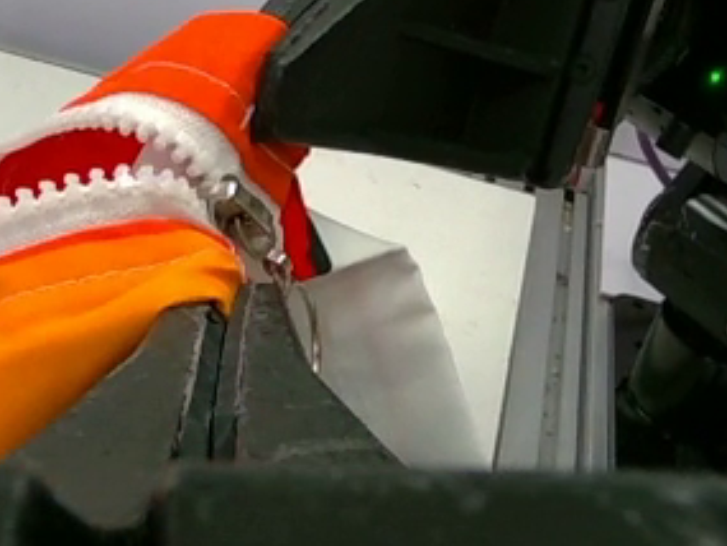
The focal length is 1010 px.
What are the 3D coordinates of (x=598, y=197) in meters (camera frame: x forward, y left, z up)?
(0.728, -0.166, 0.054)

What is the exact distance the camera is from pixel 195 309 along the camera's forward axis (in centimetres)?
12.9

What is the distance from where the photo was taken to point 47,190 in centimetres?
13.8

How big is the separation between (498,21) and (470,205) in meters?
0.494

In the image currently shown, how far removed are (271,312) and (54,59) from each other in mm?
760

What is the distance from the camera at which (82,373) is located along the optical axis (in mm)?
126

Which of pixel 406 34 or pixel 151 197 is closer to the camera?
pixel 151 197

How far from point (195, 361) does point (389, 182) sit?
1.936 ft

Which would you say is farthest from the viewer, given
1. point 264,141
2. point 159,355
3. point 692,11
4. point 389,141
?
point 692,11

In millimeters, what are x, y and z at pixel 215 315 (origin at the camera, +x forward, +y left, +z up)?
(128, 19, -5)

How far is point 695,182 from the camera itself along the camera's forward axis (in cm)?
46.3

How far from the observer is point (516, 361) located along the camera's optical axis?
1.849ft

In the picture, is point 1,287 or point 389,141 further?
point 389,141

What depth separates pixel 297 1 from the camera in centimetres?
17.1

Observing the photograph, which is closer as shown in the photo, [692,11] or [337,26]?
[337,26]

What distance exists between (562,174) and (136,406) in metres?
0.140

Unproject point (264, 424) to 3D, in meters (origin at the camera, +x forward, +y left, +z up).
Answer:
(0.092, 0.009, -0.014)

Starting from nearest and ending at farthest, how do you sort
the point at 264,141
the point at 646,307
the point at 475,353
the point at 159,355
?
the point at 159,355 < the point at 264,141 < the point at 475,353 < the point at 646,307

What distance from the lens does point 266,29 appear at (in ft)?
0.544

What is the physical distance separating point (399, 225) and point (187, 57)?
0.492 metres

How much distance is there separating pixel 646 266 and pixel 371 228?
20.5 centimetres

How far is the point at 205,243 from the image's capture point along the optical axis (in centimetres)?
13.7

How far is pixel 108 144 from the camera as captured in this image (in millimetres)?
150
